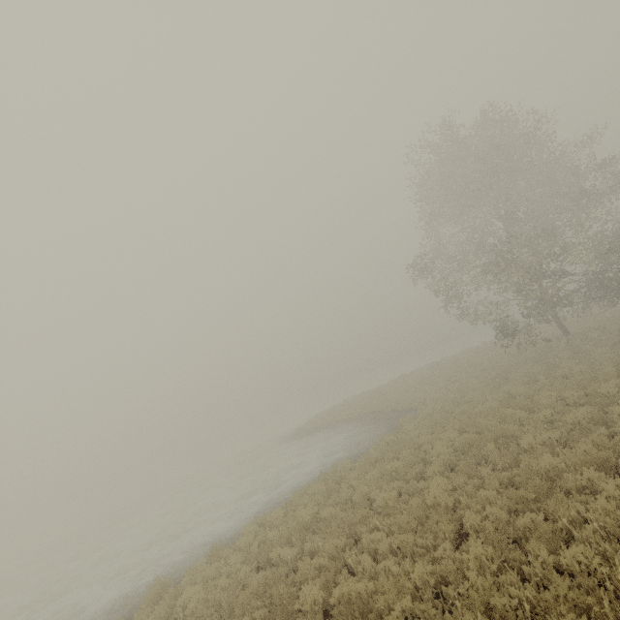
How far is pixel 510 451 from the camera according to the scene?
32.3 ft

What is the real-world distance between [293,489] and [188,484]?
16651 mm

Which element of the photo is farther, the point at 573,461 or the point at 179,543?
the point at 179,543

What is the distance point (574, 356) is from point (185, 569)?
21033 millimetres

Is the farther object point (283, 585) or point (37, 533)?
point (37, 533)

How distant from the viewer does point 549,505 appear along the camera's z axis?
6488 millimetres

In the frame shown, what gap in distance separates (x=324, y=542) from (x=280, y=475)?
10.6m

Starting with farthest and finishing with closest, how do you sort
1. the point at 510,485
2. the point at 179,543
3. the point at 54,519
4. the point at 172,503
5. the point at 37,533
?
the point at 54,519 > the point at 37,533 > the point at 172,503 > the point at 179,543 > the point at 510,485

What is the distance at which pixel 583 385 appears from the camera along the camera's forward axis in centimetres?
1209

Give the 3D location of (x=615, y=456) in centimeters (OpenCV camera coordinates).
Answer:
(706, 339, 716)

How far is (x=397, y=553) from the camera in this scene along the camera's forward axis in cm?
732

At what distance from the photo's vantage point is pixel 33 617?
12.5m

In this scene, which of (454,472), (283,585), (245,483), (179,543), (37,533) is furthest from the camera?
(37,533)

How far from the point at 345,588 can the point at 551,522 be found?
4.33m

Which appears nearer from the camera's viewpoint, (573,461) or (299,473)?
(573,461)

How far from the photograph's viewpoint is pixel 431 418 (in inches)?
623

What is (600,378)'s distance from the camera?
1241 centimetres

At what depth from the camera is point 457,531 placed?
7.46 metres

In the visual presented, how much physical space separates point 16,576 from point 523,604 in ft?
94.7

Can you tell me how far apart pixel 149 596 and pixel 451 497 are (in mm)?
9000

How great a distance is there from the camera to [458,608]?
16.9 feet

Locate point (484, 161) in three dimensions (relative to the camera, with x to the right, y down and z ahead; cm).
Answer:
(1110, -944, 1969)
